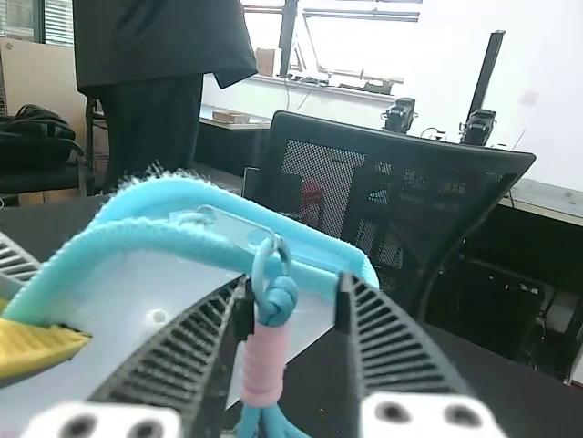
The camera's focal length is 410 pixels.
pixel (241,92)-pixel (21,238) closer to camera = Pixel (21,238).
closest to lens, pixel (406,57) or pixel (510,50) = Pixel (510,50).
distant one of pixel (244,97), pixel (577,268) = Pixel (244,97).
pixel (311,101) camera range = 2.9 meters.
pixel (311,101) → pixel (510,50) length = 1.2 meters.
